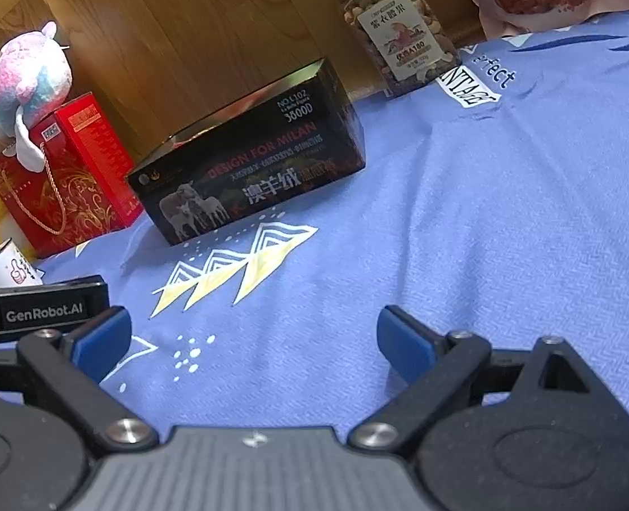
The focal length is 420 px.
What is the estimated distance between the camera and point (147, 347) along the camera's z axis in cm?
26.6

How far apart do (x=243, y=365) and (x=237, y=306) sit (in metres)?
0.052

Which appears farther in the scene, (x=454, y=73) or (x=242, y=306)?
(x=454, y=73)

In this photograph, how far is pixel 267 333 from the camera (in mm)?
229

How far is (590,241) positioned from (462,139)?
0.443 feet

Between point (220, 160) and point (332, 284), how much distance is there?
16.3 centimetres

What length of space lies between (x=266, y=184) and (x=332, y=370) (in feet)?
0.647

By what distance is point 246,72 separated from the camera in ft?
1.771

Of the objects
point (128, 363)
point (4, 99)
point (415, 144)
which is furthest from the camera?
point (4, 99)

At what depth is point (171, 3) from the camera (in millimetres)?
475

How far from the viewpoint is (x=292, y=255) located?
28.0 centimetres

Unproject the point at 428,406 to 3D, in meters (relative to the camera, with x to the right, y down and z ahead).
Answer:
(0.021, 0.027, 0.069)

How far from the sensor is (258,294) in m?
0.262

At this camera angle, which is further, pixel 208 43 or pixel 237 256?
pixel 208 43

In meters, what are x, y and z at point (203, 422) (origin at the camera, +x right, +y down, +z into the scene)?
(-0.054, 0.086, 0.196)

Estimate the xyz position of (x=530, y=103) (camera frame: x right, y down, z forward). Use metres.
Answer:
(0.163, -0.105, 0.266)

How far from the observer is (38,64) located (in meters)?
0.433

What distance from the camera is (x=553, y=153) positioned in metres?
0.217

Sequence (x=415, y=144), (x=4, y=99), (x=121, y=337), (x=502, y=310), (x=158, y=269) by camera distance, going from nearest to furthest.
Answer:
(x=121, y=337)
(x=502, y=310)
(x=415, y=144)
(x=158, y=269)
(x=4, y=99)

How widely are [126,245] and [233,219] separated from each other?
0.565 feet

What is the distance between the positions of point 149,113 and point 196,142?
31.6 centimetres

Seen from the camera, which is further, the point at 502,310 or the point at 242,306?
the point at 242,306

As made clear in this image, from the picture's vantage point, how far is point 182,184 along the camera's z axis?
35.1 cm
